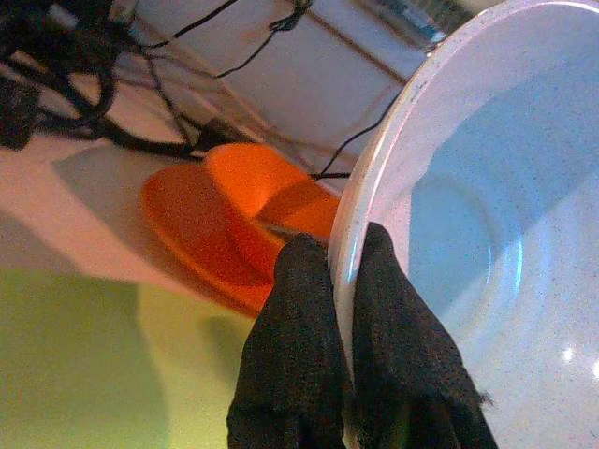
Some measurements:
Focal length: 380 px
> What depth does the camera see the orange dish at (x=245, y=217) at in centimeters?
23.1
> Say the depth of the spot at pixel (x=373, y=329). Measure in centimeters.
6.4
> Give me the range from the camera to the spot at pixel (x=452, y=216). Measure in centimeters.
14.5
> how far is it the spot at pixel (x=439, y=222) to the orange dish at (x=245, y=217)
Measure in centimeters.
12.3
